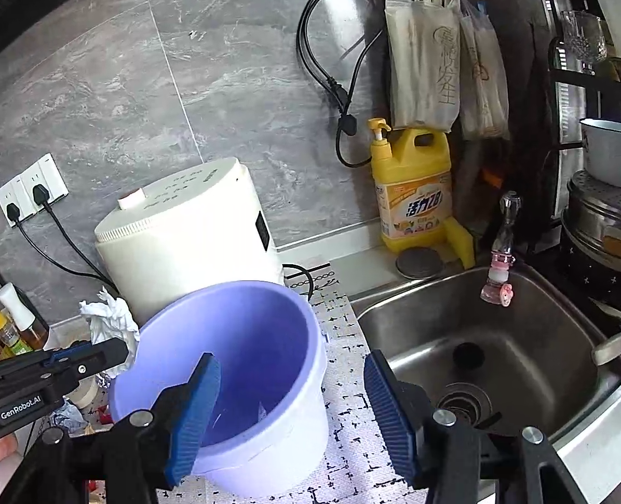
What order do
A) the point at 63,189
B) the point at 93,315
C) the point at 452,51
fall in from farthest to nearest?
the point at 63,189 → the point at 452,51 → the point at 93,315

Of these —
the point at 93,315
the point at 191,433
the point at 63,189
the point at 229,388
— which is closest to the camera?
the point at 191,433

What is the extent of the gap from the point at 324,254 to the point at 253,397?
318 millimetres

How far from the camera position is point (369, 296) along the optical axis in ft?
1.66

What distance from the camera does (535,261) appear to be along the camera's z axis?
0.46m

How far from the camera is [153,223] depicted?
29.4cm

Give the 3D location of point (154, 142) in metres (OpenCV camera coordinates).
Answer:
(-0.254, -0.185, 0.462)

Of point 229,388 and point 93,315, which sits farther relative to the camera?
point 229,388

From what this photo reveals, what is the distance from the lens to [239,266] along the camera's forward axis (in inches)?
13.66

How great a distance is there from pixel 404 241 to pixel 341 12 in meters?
0.42

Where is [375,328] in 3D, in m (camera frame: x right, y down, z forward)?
(0.108, 0.124, 0.507)

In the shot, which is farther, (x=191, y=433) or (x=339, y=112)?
(x=339, y=112)

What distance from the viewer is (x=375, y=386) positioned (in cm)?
10.4

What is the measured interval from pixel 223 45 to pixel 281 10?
11.1cm

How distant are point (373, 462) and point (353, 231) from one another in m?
0.42

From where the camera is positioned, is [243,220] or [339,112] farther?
[339,112]

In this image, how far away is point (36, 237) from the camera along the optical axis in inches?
18.41

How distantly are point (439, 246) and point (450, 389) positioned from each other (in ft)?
0.85

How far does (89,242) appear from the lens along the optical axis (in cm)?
50.8

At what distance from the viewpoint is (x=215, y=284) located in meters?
0.33

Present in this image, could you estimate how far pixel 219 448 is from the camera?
16.5 centimetres

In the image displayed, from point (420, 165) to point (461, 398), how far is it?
1.326 feet

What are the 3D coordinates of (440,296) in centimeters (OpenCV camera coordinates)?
(22.5, 7.4, 51.4)
